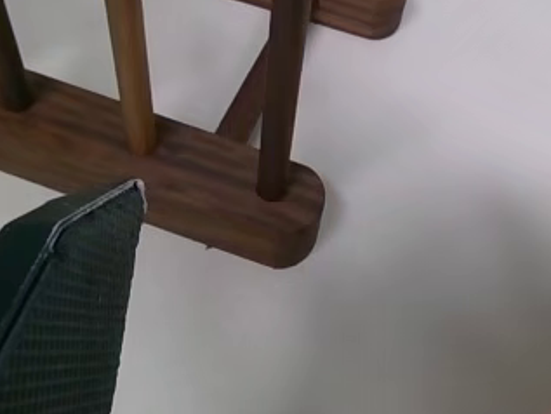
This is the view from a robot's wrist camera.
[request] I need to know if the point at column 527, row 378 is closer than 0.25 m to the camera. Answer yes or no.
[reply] Yes.
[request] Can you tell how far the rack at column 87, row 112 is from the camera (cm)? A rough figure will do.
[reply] ~19 cm.
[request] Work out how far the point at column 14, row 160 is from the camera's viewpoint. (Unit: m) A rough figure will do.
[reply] ~0.19 m.
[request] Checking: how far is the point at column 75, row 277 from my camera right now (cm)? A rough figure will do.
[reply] ~8 cm.
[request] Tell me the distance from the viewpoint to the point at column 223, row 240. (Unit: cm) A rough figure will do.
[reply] ~18 cm.
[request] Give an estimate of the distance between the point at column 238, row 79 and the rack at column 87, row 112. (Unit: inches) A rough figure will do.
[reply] ~2 in.
